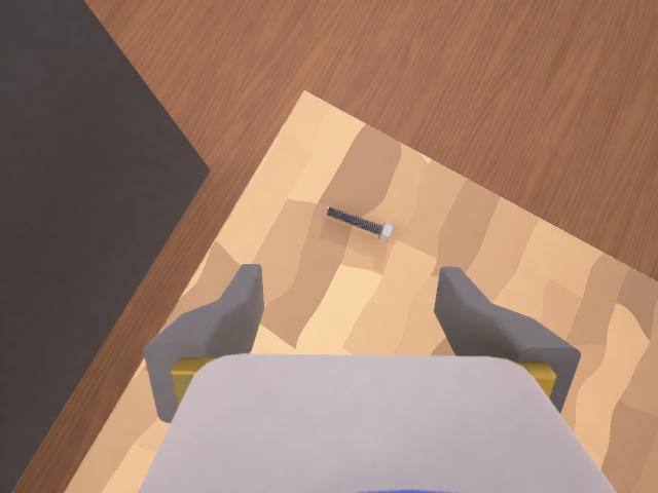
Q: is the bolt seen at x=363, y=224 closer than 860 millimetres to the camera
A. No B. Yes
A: B
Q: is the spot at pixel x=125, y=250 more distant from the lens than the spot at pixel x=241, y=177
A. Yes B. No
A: B
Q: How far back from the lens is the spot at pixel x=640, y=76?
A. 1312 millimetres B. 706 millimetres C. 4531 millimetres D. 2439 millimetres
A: A
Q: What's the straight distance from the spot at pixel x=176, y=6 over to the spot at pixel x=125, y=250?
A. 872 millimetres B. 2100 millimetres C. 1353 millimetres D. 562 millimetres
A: A
